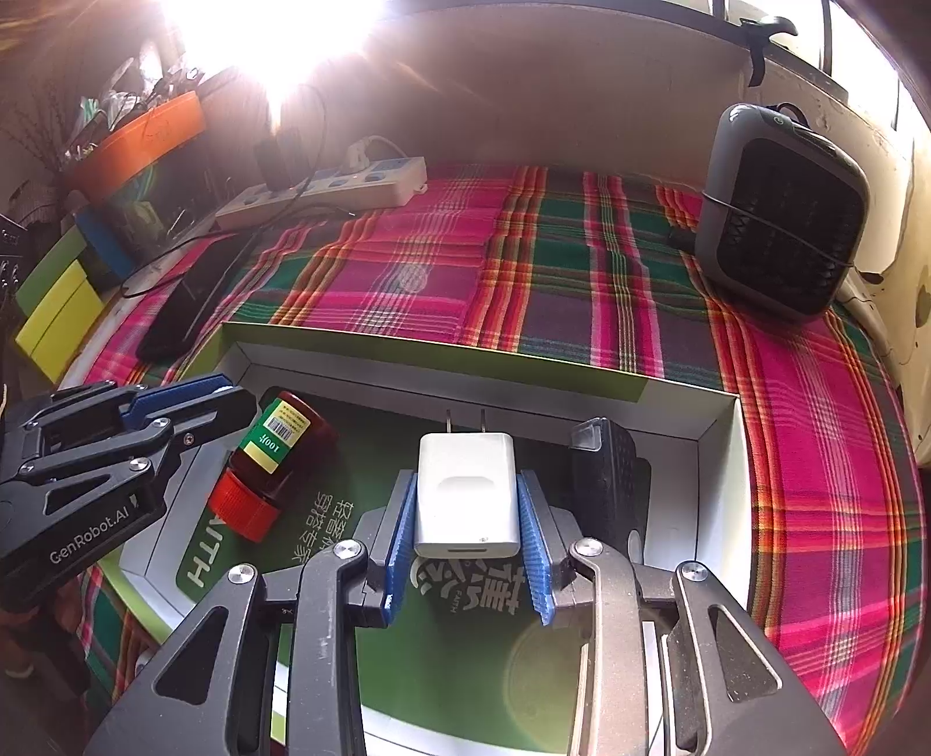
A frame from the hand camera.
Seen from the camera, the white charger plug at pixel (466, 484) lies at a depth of 11.1 cm.
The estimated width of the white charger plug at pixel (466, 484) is 3.1 cm.
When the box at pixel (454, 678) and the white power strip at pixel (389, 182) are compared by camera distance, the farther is the white power strip.
